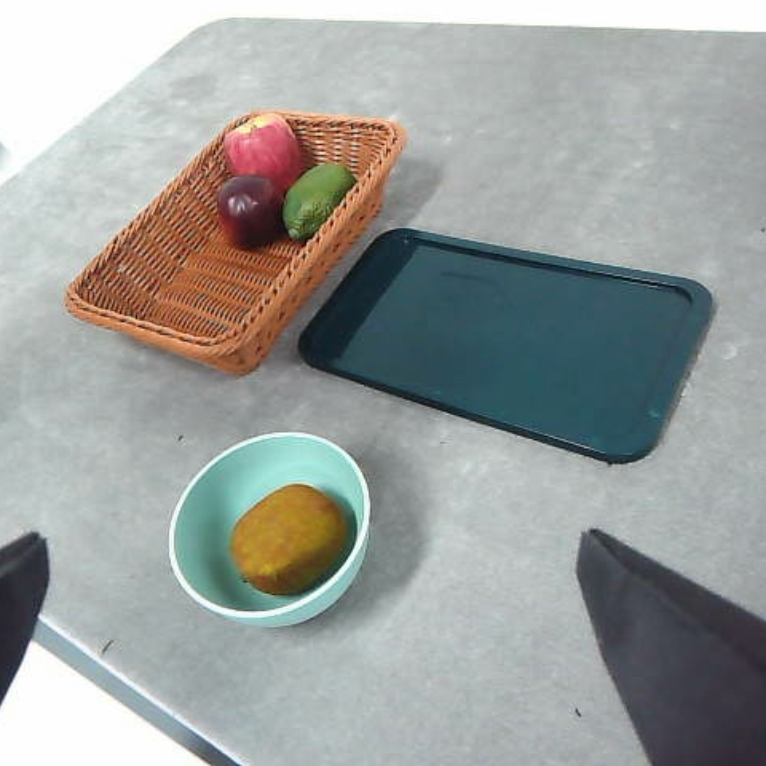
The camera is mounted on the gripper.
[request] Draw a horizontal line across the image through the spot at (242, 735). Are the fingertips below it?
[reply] No.
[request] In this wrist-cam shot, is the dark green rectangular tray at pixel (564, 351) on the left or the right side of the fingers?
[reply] The dark green rectangular tray at pixel (564, 351)? right.
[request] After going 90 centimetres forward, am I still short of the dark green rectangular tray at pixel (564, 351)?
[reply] no
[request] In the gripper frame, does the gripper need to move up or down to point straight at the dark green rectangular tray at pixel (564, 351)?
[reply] It's down.
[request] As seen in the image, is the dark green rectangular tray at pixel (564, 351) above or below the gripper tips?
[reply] In the image, the dark green rectangular tray at pixel (564, 351) is above the gripper tips.
